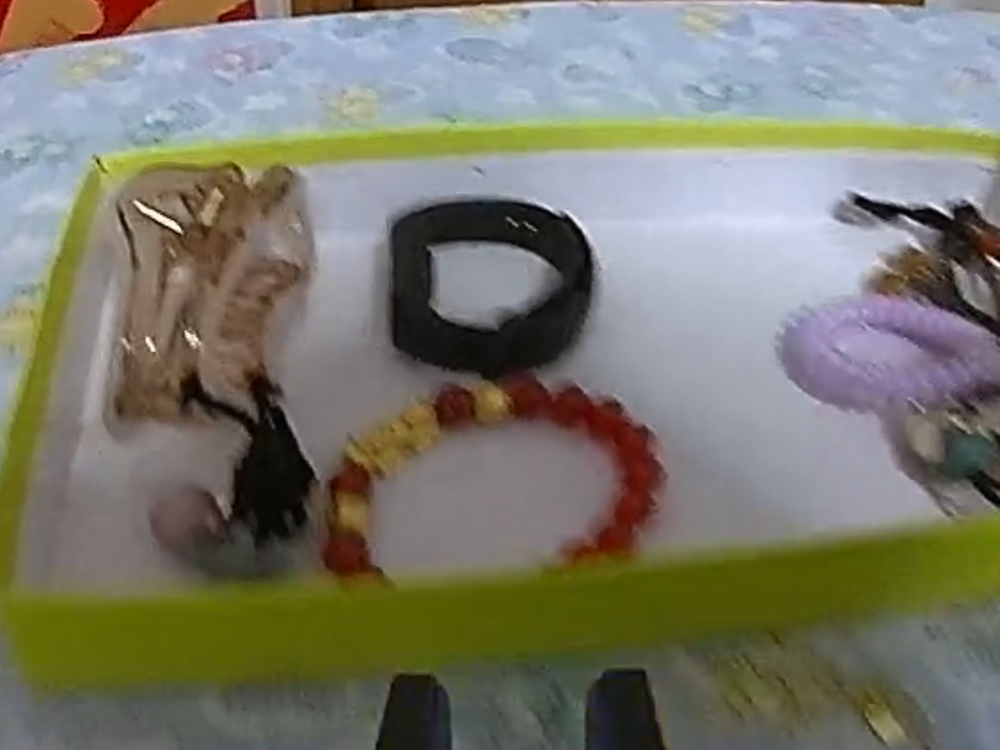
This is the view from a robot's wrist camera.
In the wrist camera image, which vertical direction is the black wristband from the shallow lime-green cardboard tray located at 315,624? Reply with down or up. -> up
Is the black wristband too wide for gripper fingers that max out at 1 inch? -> yes
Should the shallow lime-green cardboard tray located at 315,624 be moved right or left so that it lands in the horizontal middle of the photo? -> right
